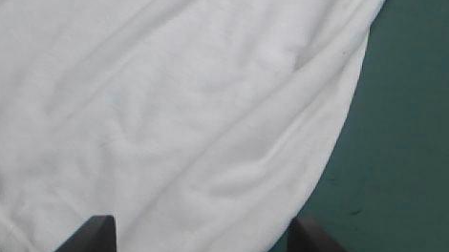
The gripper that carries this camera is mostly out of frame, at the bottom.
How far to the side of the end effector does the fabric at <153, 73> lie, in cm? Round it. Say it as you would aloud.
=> three centimetres to the left
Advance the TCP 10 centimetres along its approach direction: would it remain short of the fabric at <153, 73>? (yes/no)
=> yes
